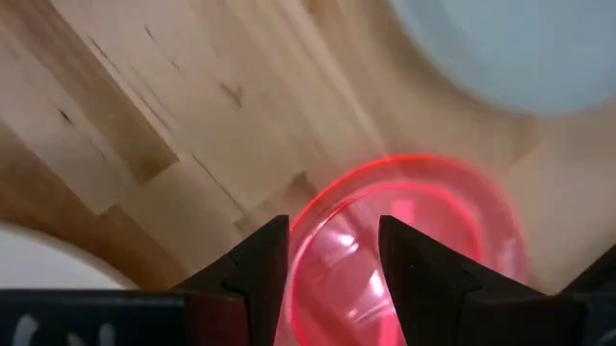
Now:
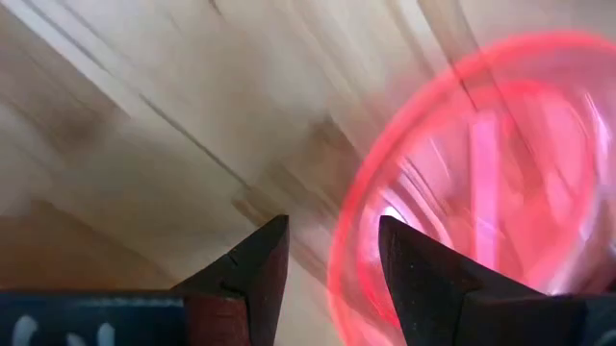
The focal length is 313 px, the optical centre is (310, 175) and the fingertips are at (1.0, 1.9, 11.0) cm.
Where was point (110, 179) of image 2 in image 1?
[162, 200]
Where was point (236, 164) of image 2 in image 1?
[240, 198]
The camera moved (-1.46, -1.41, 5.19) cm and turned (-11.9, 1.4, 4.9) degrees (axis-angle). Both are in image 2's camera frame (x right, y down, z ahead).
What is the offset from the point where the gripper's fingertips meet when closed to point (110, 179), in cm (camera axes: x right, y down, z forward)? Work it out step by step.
In image 1: (162, 200)
Lens distortion: small
Without the rotation = (162, 200) rotated by (11.9, -1.4, -4.9) degrees = (152, 148)
Parallax in x = 152 - 110 = 42 px
Pixels from centre = 152 - 310 = -158 px
Depth = (focal length * move right - pixels from centre * move ahead) / parallax = (313 * (-1.46) - (-158) * 5.19) / 42 = (-456.98 - (-820.02)) / 42 = 363.04 / 42 = 8.6 cm
Right of the camera = (x - centre x) * depth / focal length = (110 - 310) * 8.6 / 313 = -5.5 cm
Down from the camera = (y - centre y) * depth / focal length = (179 - 175) * 8.6 / 313 = 0.1 cm
From the fingertips = (right, down, depth) - fingertips = (-5.5, 0.1, 8.6) - (1.0, 1.9, 11.0) = (-6.5, -1.8, -2.4) cm
Is that point where the fingertips would close? no
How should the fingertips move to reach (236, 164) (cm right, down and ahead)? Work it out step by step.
In image 1: (240, 198)
Lens distortion: small
Without the rotation = (240, 198) rotated by (11.9, -1.4, -4.9) degrees = (231, 139)
Parallax in y = 139 - 164 = -25 px
Pixels from centre = 139 - 175 = -36 px
Depth = (focal length * move down - pixels from centre * move ahead) / parallax = (313 * (-1.41) - (-36) * 5.19) / (-25) = (-441.33 - (-186.84)) / (-25) = -254.49 / (-25) = 10.2 cm
Right of the camera = (x - centre x) * depth / focal length = (236 - 310) * 10.2 / 313 = -2.4 cm
Down from the camera = (y - centre y) * depth / focal length = (164 - 175) * 10.2 / 313 = -0.4 cm
From the fingertips = (right, down, depth) - fingertips = (-2.4, -0.4, 10.2) - (1.0, 1.9, 11.0) = (-3.4, -2.3, -0.8) cm
Is that point where the fingertips would close? no
